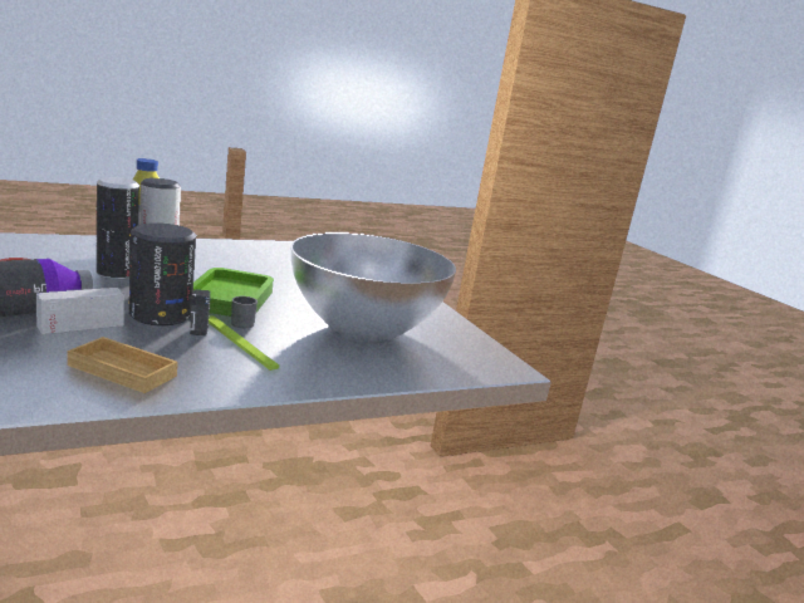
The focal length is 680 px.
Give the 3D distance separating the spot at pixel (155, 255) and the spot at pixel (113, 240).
about 17 centimeters
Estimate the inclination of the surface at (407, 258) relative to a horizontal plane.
about 77 degrees
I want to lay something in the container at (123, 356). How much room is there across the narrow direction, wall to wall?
about 4 centimeters
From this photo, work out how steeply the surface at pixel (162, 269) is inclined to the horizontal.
about 90 degrees
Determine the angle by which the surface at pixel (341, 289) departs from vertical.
about 12 degrees
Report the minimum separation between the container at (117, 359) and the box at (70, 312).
about 6 centimeters
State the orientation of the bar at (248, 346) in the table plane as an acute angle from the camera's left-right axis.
about 48 degrees
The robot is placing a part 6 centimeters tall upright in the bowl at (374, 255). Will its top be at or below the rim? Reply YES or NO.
YES
